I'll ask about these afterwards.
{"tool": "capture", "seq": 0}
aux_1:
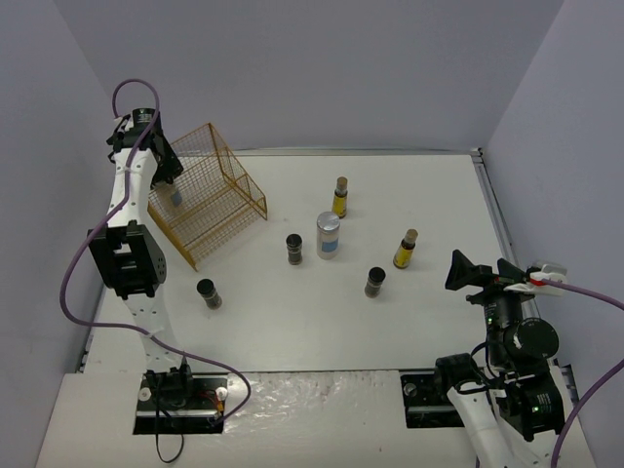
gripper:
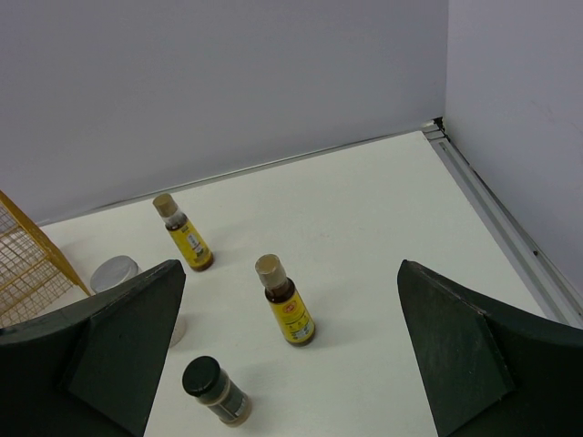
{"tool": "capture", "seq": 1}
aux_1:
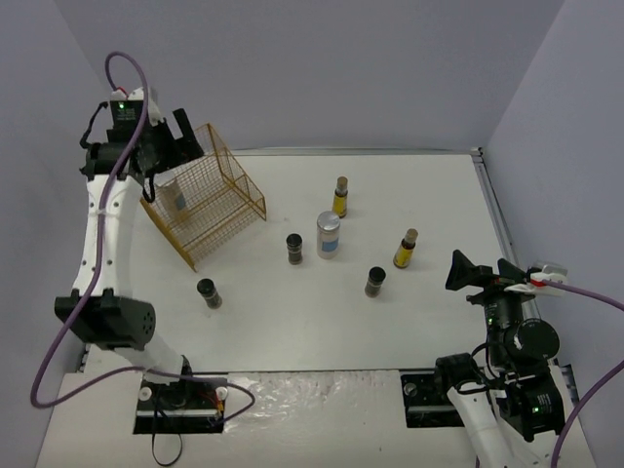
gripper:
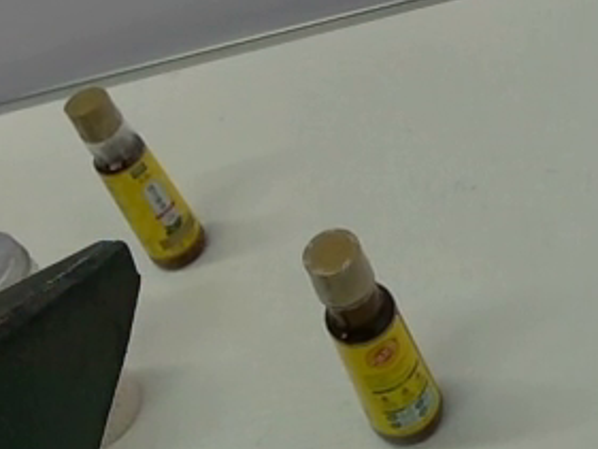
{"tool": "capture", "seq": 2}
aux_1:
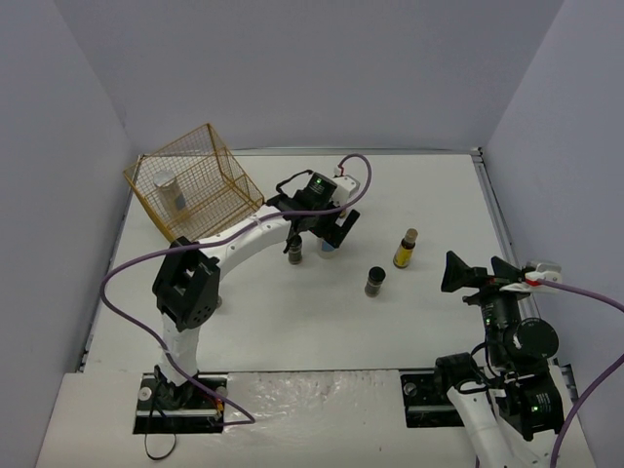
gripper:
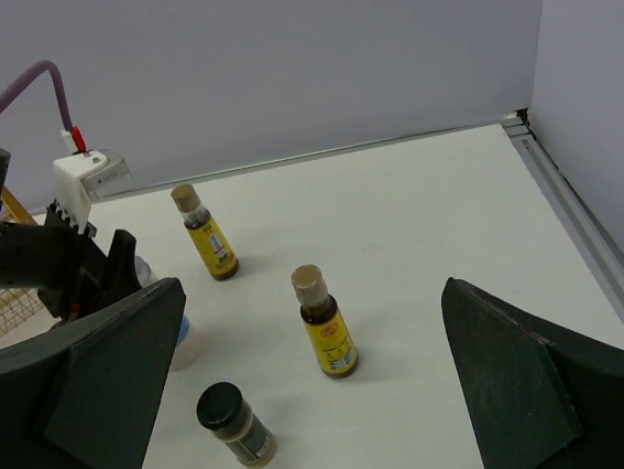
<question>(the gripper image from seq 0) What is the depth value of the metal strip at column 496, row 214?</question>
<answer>It's roughly 22 inches from the lens.</answer>
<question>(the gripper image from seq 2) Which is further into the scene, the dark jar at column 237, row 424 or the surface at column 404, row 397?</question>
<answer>I think the surface at column 404, row 397.</answer>
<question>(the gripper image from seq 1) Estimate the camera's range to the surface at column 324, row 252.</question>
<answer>Roughly 15 inches from the viewpoint.</answer>
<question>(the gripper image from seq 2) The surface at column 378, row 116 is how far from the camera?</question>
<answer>That's 30 inches.</answer>
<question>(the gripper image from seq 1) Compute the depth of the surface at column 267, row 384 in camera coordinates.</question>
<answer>The camera is 21 inches from the surface at column 267, row 384.</answer>
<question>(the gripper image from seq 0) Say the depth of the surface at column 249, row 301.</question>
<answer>Maybe 21 inches.</answer>
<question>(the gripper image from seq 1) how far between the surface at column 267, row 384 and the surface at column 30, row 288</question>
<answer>I'd say 17 inches.</answer>
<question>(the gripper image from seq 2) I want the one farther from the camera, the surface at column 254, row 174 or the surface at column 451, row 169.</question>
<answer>It would be the surface at column 254, row 174.</answer>
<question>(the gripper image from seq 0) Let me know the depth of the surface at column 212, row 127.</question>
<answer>Its depth is about 30 inches.</answer>
